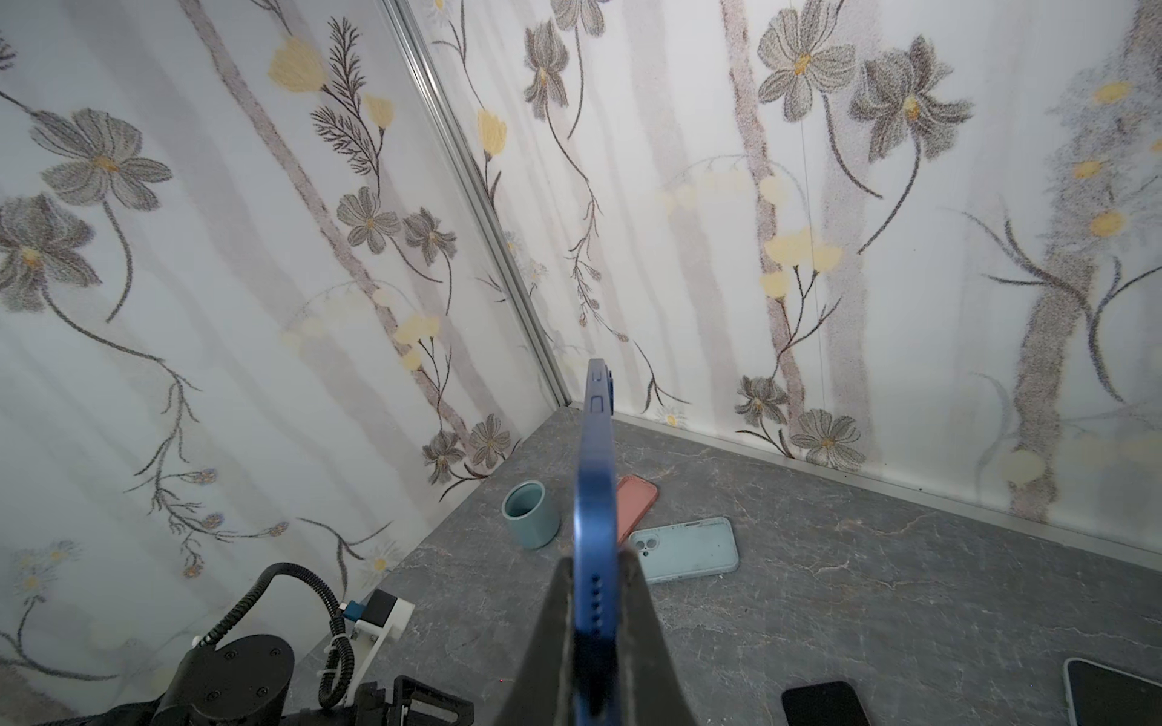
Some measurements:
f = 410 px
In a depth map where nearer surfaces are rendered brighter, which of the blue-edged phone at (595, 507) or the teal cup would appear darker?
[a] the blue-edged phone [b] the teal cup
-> [b] the teal cup
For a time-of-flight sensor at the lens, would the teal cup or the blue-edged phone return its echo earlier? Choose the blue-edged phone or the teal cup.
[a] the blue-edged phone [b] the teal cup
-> [a] the blue-edged phone
